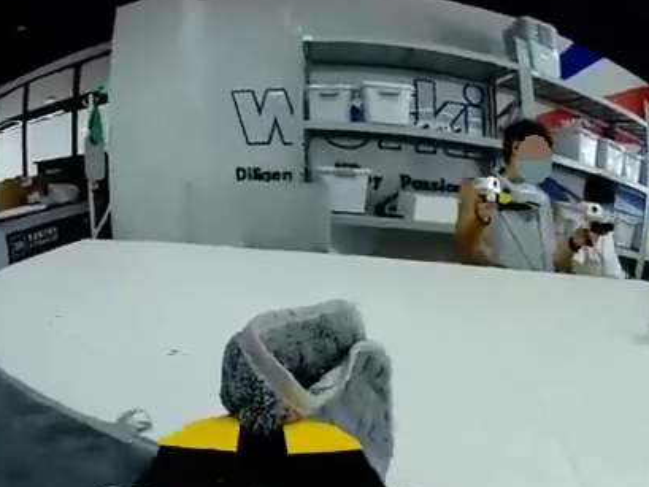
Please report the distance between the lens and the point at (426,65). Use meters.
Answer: 2.454
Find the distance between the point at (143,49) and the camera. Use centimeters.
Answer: 230.1
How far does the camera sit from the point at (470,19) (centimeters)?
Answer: 263.0
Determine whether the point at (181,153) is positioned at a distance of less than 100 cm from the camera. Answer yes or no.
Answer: no
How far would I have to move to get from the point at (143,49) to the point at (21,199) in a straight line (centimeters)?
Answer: 172.7
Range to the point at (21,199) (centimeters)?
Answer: 193.3
